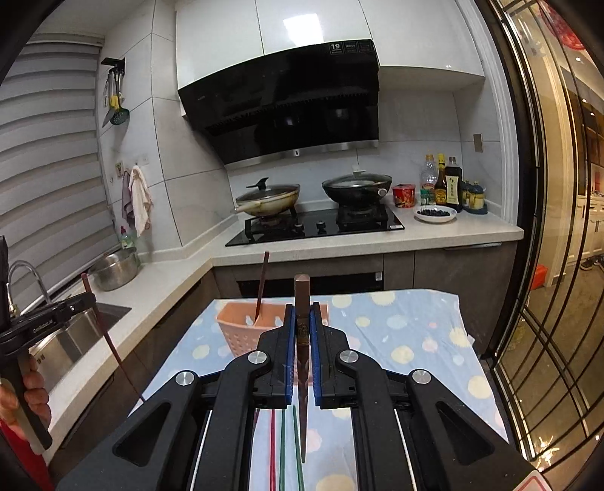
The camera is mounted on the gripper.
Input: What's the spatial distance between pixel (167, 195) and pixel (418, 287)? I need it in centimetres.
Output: ~108.9 cm.
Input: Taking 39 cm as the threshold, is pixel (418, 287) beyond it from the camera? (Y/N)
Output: Y.
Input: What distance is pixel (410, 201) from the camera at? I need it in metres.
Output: ~1.101 m.
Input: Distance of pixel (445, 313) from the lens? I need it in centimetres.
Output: ~47.7 cm.
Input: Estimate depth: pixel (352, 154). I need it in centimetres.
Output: ~120.2 cm.
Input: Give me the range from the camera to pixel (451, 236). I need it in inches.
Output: ~28.2 in.
